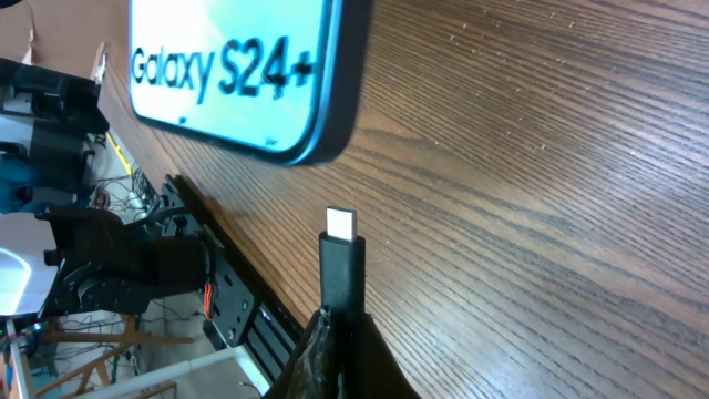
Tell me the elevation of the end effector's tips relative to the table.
about 161 mm
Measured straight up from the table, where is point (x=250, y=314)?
about 26 mm
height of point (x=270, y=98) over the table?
about 201 mm
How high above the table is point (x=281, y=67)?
about 202 mm
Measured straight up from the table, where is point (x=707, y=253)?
about 0 mm
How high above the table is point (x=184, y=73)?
about 201 mm
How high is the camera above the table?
about 235 mm
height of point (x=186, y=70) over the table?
about 201 mm
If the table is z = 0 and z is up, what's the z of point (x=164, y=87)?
about 201 mm
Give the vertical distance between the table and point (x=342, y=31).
about 200 mm
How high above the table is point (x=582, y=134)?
about 0 mm
